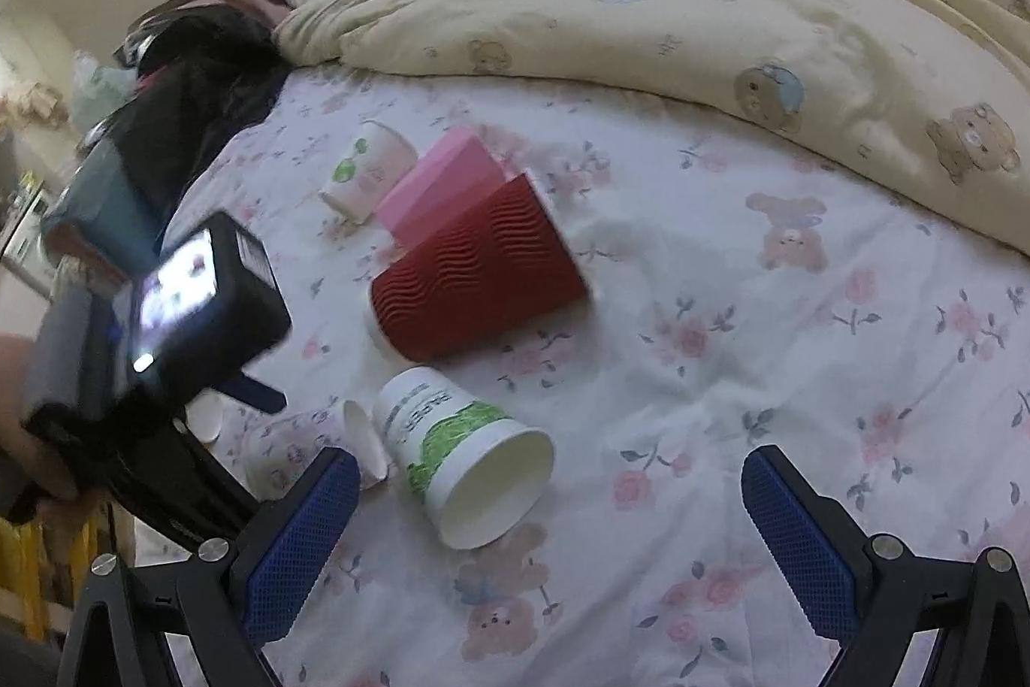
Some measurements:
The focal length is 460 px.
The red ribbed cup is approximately 6.9 cm in width.
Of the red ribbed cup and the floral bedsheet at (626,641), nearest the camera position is the floral bedsheet.
